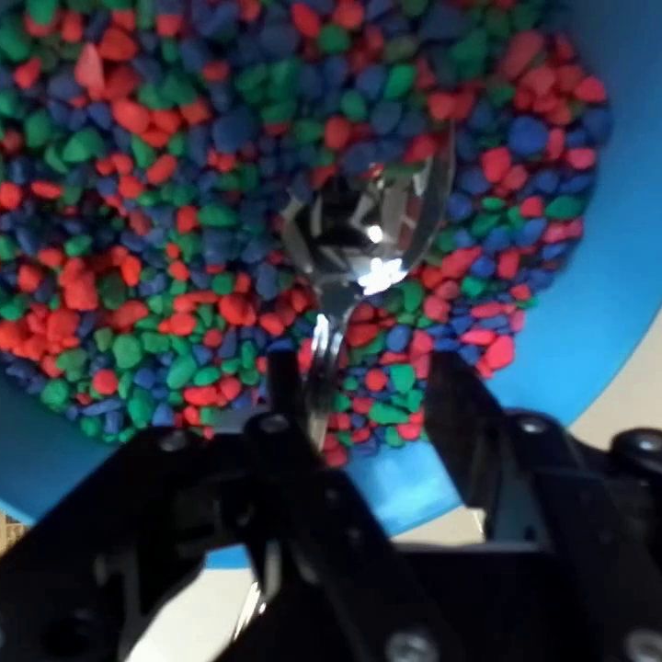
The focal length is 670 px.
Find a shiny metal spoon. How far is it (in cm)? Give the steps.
Pixel: (357, 235)
Edge pixels: (281, 232), (385, 289)
Apparent span = √((385 − 281)² + (289 − 232)²) = 119 px
Actual span ≈ 2.9 cm
Distance = focal length × actual span / apparent span = 670 × 2.9 / 119 = 16.3 cm
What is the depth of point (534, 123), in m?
0.15
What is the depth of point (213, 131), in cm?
14.5
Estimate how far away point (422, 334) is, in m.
0.19
